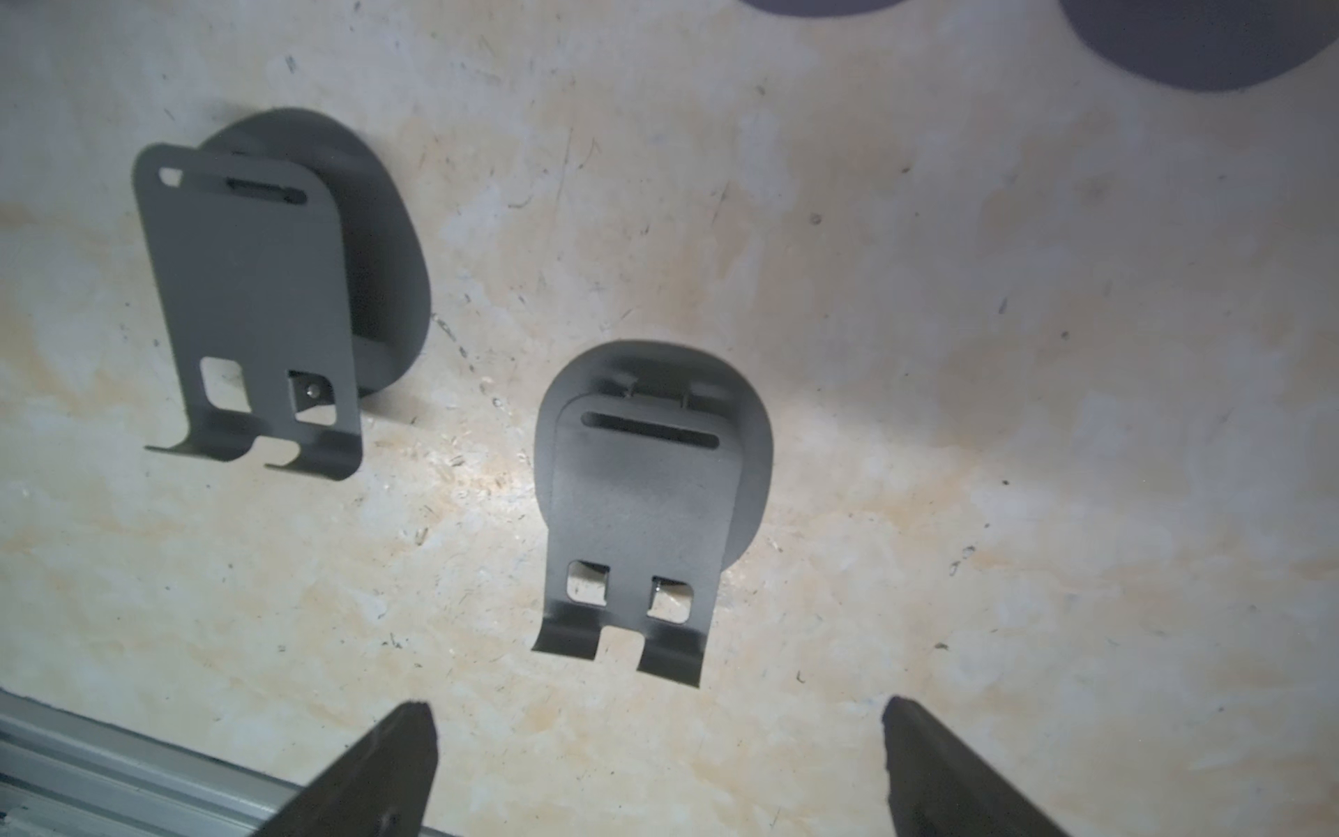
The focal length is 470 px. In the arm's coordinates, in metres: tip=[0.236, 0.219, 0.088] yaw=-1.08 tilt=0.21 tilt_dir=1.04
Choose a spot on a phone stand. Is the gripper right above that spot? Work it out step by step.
Phone stand: at (642, 506)
Going straight down, the gripper lands at: (684, 554)
Error right in the image ≈ -0.013 m
Error up in the image ≈ 0.015 m
Image right, in the arm's axes = (cos(yaw), sin(yaw)) = (cos(-1.08), sin(-1.08)) = (0.471, -0.882)
Image up, in the arm's axes = (-sin(yaw), cos(yaw)) = (0.882, 0.471)
Move = error right · image right + error up · image up = -0.013 · (0.471, -0.882) + 0.015 · (0.882, 0.471) = (0.007, 0.019) m
New position = tip + move = (0.236, 0.219) + (0.007, 0.019) = (0.243, 0.238) m
Length of the move = √(0.007² + 0.019²) = 0.02025 m
Lined up (within 0.02 m)? 0.02025 ≥ 0.02, so no
